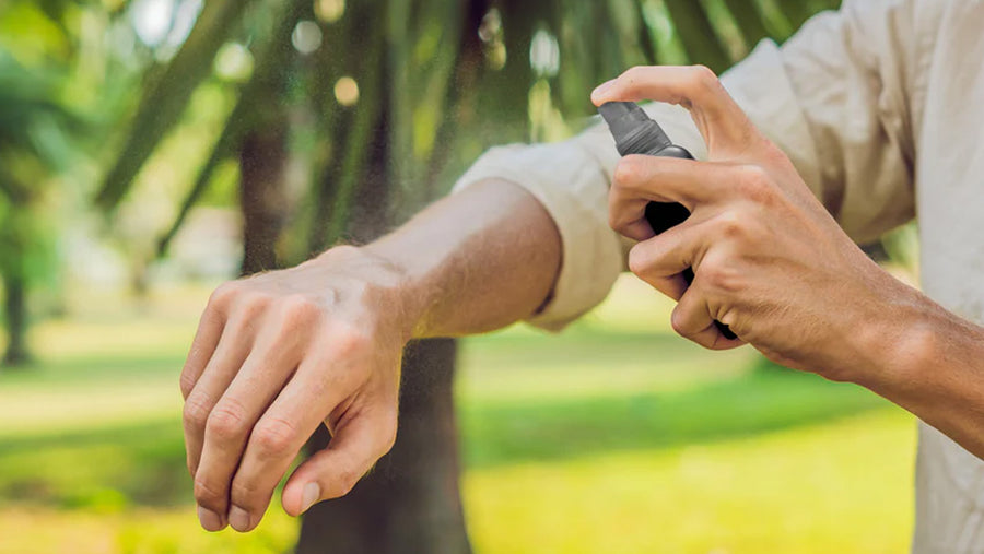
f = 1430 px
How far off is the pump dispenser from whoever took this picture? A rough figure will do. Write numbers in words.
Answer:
Twenty-eight inches.
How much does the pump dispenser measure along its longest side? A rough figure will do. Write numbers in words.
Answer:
Five inches.
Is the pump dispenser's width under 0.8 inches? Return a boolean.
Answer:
False
